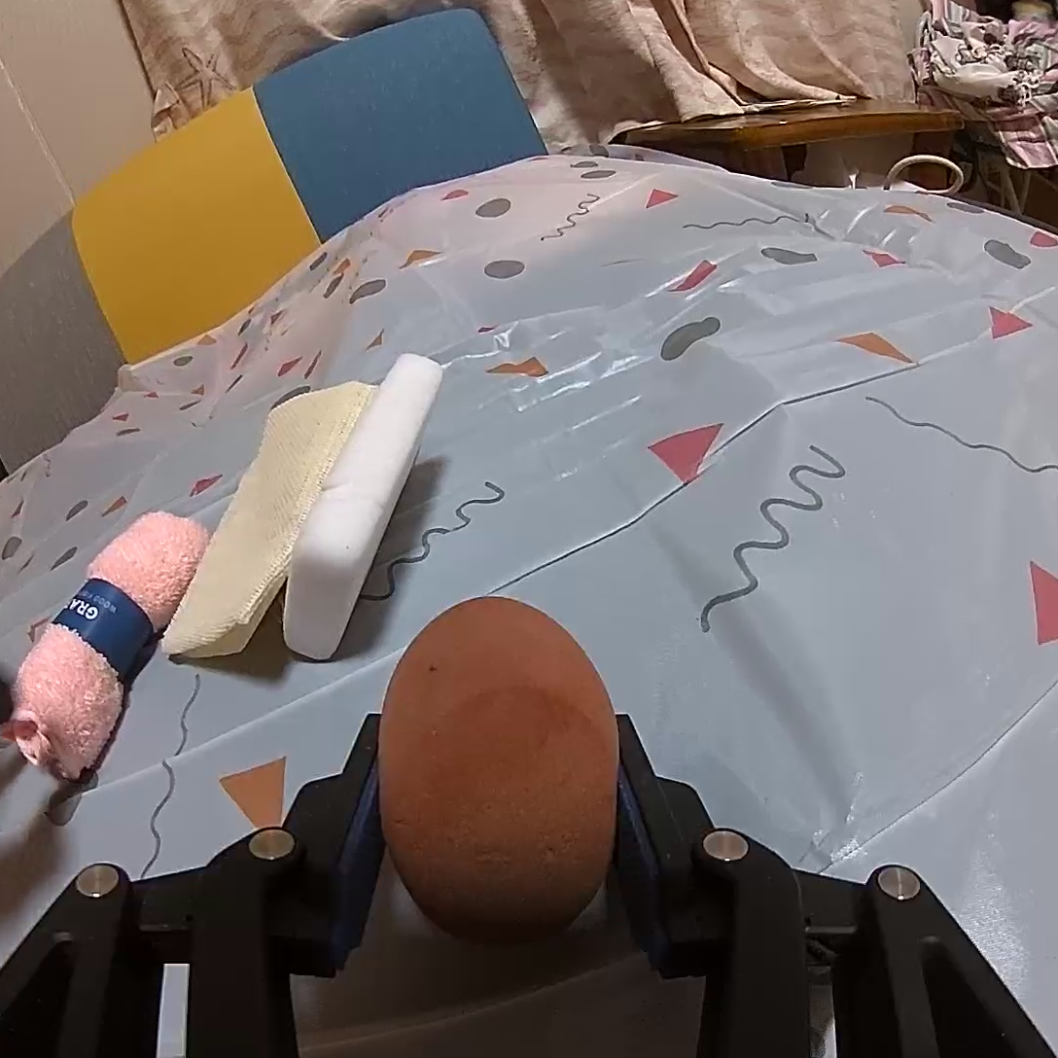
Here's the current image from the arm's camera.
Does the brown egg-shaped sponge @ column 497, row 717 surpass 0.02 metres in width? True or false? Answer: True
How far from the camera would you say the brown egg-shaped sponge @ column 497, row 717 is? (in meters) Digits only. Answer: 0.095
